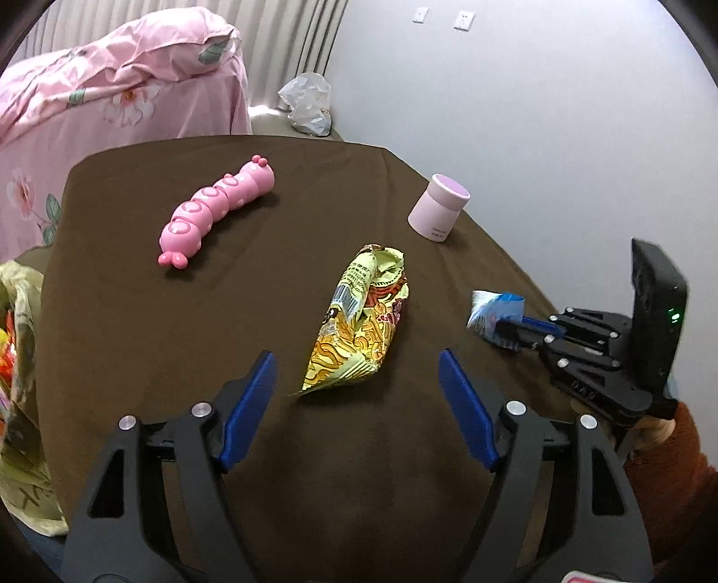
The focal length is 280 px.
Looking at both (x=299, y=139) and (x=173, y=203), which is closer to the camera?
(x=173, y=203)

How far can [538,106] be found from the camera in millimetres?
520

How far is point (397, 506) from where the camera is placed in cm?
11.3

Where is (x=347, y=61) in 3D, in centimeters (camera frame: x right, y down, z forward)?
(-5.6, -147.3, 135.9)

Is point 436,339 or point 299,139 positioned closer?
point 436,339

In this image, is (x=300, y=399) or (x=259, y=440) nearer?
(x=259, y=440)

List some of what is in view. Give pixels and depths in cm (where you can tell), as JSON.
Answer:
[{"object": "pink cylindrical jar", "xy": [437, 206], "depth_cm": 28.7}, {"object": "crumpled yellow snack wrapper", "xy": [359, 319], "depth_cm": 16.0}, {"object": "yellow bag", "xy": [22, 381]}, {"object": "pink caterpillar toy", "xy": [215, 210], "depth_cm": 19.1}, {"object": "brown-covered table", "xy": [135, 337], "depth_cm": 12.1}]

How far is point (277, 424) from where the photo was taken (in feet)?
0.414

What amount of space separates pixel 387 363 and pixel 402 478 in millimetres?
77

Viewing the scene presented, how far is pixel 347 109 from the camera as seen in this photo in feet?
4.789

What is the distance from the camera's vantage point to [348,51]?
1333 millimetres

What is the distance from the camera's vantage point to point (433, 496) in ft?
0.398

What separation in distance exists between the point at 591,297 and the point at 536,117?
1.682 feet

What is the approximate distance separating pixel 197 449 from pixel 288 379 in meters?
0.092

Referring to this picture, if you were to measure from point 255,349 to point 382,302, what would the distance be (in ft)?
0.279

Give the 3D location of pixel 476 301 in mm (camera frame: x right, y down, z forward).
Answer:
(110, 14, 237)

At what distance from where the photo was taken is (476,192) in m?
0.821

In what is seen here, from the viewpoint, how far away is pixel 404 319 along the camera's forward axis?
8.25 inches
